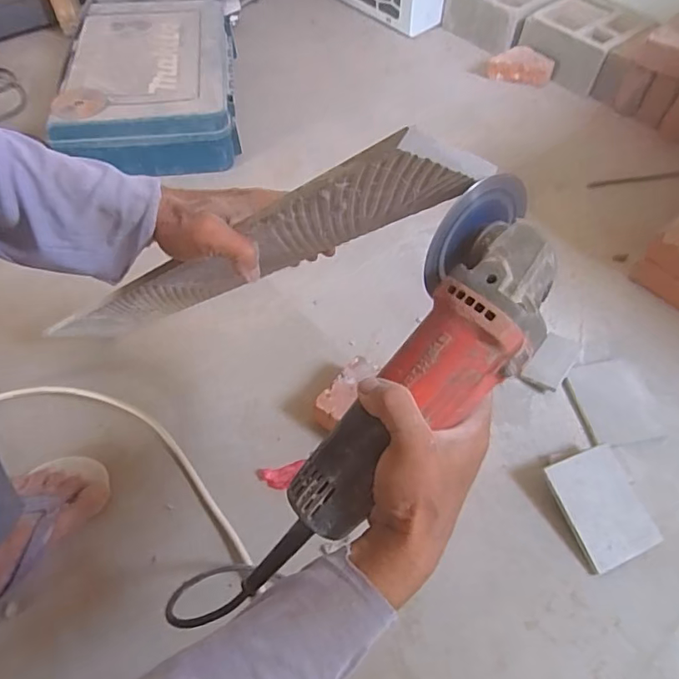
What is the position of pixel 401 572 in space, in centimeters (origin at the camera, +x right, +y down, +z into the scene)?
(3.5, 13.3, 28.9)

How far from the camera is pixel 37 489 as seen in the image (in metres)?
0.58

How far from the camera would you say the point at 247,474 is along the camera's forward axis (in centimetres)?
62.9

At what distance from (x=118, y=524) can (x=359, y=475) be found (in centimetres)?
41.1

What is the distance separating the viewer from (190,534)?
0.59m

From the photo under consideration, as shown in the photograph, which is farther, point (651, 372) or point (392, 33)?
point (392, 33)

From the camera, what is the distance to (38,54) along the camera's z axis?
45.58 inches

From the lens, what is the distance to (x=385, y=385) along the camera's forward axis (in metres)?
0.32

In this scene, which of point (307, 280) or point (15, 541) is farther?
point (307, 280)

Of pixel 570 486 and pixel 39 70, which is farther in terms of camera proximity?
pixel 39 70

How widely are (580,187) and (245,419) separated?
0.73m

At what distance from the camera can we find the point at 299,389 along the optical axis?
68.8cm

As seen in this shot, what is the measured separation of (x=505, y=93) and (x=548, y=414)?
76.5 cm

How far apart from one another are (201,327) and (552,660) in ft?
1.91

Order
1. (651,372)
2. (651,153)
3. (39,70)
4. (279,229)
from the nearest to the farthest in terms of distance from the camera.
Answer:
(279,229)
(651,372)
(651,153)
(39,70)

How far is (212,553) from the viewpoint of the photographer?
0.57 m

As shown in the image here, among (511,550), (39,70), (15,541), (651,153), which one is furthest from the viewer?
(39,70)

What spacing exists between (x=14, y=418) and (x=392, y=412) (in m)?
0.57

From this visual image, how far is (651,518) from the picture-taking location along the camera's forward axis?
595 mm

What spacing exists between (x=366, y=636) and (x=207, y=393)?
462 mm

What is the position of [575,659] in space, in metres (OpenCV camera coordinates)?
(0.240, 0.326, 0.518)

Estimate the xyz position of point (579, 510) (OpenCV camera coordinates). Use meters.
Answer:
(0.274, 0.195, 0.582)

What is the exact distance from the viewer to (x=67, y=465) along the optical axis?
0.62 meters
